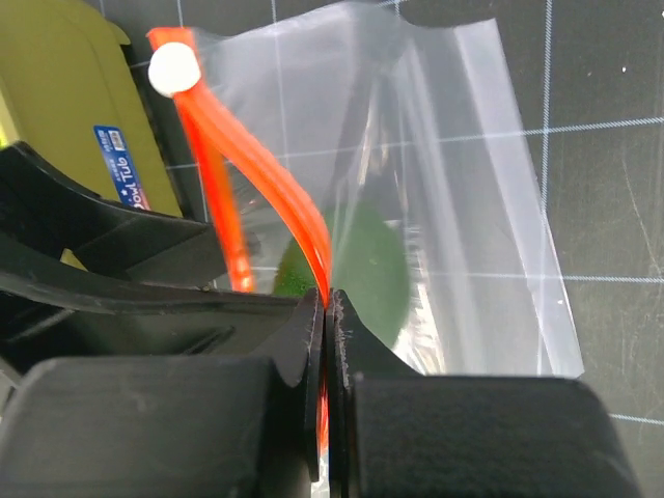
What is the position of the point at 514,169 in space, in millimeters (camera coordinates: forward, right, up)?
(306, 137, 60)

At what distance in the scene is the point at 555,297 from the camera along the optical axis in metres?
0.313

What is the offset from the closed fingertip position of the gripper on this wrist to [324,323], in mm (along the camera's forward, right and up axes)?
(-40, 0, -2)

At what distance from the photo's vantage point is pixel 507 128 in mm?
302

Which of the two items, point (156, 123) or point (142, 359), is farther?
point (156, 123)

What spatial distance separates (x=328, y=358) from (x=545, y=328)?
28.8 centimetres

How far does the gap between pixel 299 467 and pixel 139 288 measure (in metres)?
0.080

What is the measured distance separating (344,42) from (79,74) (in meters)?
0.234

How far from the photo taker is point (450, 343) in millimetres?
354

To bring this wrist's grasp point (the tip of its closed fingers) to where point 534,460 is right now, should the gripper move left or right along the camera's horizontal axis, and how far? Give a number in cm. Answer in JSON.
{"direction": "right", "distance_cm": 1.8}

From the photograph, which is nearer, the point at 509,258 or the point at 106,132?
the point at 509,258

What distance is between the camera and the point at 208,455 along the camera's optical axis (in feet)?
0.097

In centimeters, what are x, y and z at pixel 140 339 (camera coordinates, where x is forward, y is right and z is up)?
(12.7, -6.1, -2.9)

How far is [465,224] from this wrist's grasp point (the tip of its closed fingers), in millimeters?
214

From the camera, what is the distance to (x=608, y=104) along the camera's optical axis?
0.898ft

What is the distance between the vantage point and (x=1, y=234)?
10.2cm

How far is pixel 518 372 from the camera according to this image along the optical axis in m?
0.337

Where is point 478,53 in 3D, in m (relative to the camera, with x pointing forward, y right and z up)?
(0.299, 0.108, 0.145)

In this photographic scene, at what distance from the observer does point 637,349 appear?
0.297m

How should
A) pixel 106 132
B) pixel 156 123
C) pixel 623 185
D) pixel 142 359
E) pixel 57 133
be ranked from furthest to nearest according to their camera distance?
pixel 156 123 → pixel 106 132 → pixel 57 133 → pixel 623 185 → pixel 142 359

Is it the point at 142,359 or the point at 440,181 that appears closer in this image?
the point at 142,359

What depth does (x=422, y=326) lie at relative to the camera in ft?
1.178

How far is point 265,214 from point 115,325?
28.8cm

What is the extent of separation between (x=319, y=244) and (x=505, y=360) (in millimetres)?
272

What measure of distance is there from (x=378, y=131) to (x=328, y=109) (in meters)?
0.048

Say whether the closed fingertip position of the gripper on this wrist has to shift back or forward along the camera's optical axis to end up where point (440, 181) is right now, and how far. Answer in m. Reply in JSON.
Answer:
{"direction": "forward", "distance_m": 0.180}

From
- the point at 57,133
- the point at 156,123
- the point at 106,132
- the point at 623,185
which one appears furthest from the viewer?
the point at 156,123
